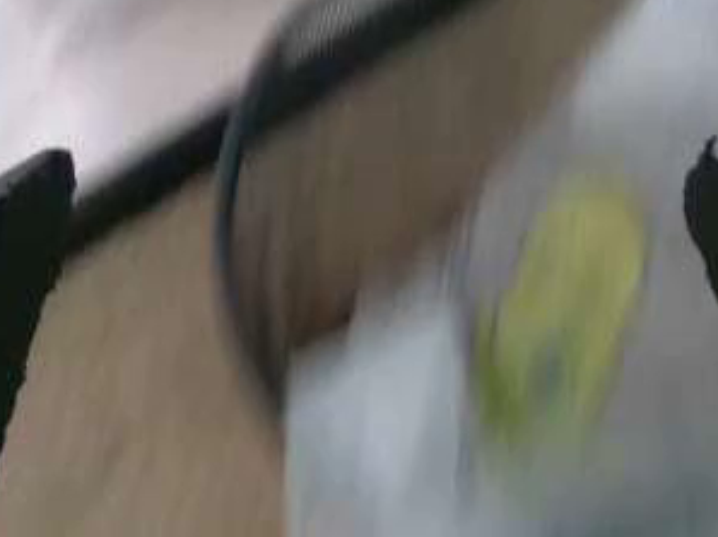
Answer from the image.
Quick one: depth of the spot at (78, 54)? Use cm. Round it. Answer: 42 cm
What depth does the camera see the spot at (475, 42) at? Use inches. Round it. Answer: 27 in
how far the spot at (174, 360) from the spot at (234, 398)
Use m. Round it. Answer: 0.05 m
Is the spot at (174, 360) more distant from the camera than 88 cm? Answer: nope
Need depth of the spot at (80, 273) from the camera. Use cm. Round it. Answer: 61 cm
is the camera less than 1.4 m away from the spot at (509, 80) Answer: yep
